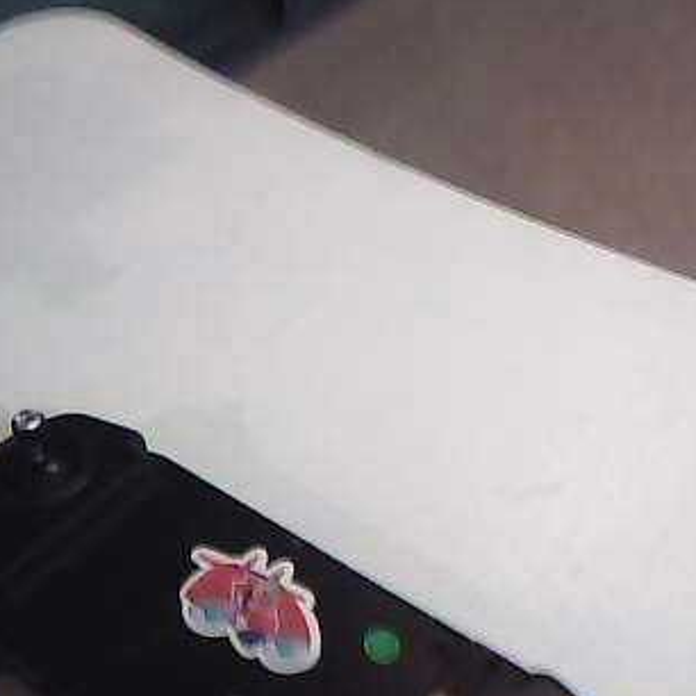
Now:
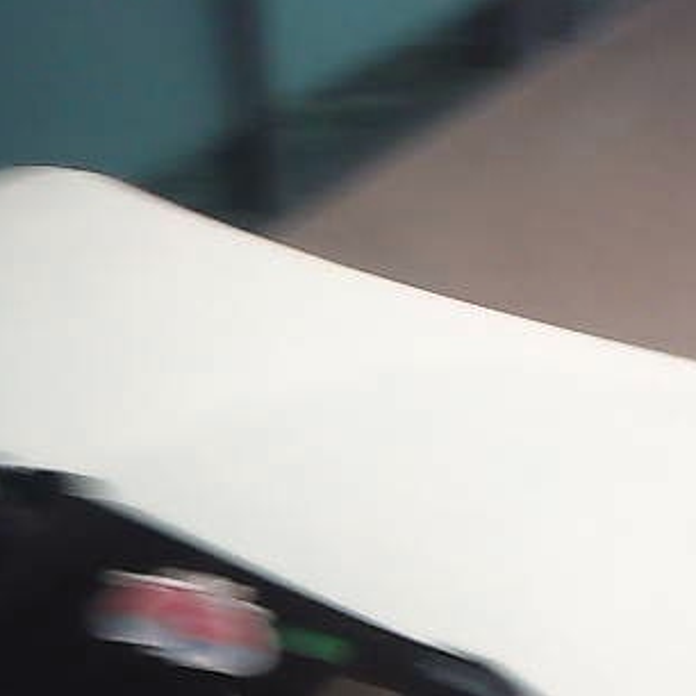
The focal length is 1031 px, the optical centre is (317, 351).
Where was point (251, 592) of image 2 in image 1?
[297, 571]
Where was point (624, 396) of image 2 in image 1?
[683, 343]
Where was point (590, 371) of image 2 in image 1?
[648, 310]
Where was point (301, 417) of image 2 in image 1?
[342, 347]
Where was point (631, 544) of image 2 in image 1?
[683, 520]
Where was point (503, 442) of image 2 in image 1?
[554, 390]
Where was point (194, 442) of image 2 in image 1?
[231, 370]
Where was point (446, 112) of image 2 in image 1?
out of view
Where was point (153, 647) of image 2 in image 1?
[199, 632]
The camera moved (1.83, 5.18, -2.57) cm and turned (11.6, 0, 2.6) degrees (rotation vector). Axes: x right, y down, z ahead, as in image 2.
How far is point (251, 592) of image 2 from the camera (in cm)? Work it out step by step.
Match in image 1: (297, 571)
Lens distortion: small
Without the rotation = (297, 571) rotated by (-11.6, 0, -2.6) degrees = (311, 803)
Shift in y = 803 − 592 = 211 px
Pixels from centre = 803 − 351 = 452 px
Depth = (focal length × move down − pixels from centre × move ahead) ÷ shift = (1031 × 5.18 − 452 × (-2.57)) ÷ 211 = (5340.58 − (-1161.64)) ÷ 211 = 6502.22 ÷ 211 = 30.8 cm
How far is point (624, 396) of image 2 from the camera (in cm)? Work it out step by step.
Match in image 1: (683, 343)
Lens distortion: small
Without the rotation = (683, 343) rotated by (-11.6, 0, -2.6) degrees = (693, 537)
Shift in y = 537 − 396 = 141 px
Pixels from centre = 537 − 351 = 186 px
Depth = (focal length × move down − pixels from centre × move ahead) ÷ shift = (1031 × 5.18 − 186 × (-2.57)) ÷ 141 = (5340.58 − (-478.02)) ÷ 141 = 5818.6 ÷ 141 = 41.3 cm
